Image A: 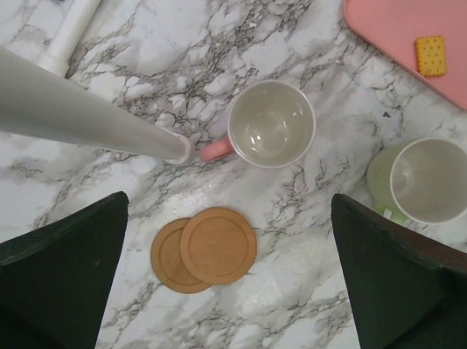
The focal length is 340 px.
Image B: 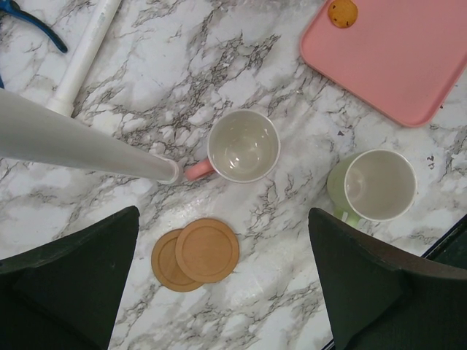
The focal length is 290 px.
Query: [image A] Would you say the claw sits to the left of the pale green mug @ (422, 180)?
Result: Yes.
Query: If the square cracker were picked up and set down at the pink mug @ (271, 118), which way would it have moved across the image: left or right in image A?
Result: Left.
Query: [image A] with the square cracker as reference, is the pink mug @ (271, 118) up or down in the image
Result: Down.
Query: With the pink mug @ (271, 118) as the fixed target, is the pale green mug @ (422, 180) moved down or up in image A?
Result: Up.
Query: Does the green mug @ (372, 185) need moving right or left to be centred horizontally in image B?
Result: Left.
